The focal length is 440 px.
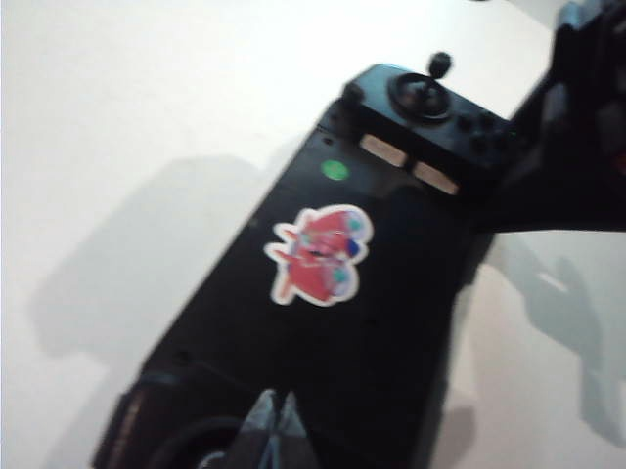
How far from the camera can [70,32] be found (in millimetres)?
195

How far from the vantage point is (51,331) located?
0.455ft

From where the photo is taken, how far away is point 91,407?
13.3cm

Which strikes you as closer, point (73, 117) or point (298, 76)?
point (73, 117)

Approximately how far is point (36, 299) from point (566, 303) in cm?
23.1

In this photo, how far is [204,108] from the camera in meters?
0.203

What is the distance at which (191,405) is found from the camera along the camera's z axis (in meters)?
0.109

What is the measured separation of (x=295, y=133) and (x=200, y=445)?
0.490 ft

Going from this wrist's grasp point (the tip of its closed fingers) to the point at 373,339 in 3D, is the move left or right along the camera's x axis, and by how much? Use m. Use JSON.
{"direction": "right", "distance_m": 0.026}

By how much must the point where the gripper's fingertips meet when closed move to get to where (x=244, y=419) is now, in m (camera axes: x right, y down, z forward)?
(-0.010, 0.009, 0.018)

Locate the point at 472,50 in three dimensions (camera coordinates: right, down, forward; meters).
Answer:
(0.107, -0.131, 0.315)

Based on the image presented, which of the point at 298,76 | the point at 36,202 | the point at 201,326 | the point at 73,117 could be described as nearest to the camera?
the point at 201,326

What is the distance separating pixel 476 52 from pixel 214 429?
30.5cm

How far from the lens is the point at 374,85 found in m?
0.195

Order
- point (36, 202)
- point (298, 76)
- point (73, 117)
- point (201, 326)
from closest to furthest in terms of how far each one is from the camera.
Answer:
point (201, 326)
point (36, 202)
point (73, 117)
point (298, 76)

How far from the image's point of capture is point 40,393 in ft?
0.427

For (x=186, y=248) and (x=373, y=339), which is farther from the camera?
(x=186, y=248)

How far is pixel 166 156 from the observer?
184mm

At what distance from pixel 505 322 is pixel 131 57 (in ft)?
0.684

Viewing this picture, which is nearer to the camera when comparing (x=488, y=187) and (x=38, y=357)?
(x=38, y=357)

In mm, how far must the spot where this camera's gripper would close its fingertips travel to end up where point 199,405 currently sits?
26

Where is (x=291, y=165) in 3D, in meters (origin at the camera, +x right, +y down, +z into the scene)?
(-0.011, -0.027, 0.172)

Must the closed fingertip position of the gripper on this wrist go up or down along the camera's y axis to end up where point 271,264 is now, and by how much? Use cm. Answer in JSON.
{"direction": "up", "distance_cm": 2.8}

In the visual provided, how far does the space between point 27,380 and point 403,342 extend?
4.49 inches

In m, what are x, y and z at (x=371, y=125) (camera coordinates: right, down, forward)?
(0.021, -0.047, 0.190)

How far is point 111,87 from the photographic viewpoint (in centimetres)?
19.0
